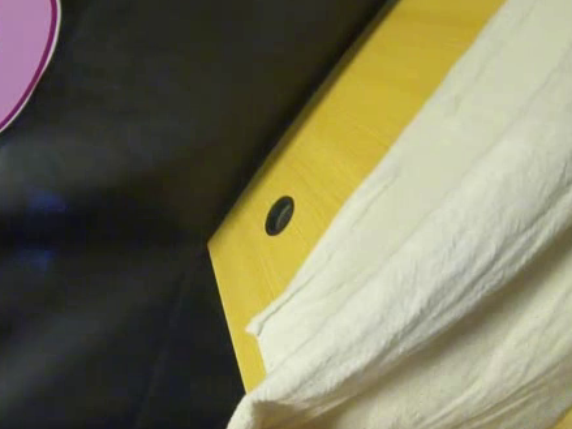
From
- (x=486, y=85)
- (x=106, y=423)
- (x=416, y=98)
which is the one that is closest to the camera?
(x=486, y=85)

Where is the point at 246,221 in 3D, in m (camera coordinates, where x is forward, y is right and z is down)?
(0.563, -0.053, 0.010)

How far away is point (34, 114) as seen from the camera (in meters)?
0.398

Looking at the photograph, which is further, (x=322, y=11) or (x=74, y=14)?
(x=322, y=11)

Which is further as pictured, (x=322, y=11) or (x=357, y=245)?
(x=322, y=11)

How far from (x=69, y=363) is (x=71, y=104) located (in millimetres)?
412

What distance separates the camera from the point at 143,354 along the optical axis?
22.79 inches

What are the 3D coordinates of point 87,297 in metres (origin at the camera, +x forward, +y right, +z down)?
(0.523, -0.275, 0.127)

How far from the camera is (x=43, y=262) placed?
1.569ft

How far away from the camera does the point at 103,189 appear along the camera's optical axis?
0.487 meters

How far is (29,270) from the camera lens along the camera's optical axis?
46.9 centimetres

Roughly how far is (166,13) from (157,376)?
587 millimetres

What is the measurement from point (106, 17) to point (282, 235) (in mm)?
348

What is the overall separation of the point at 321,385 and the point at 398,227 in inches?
9.17

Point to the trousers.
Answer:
(520, 221)

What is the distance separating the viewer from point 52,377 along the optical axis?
19.66 inches

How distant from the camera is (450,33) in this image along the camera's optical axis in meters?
0.407

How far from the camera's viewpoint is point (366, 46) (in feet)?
1.702
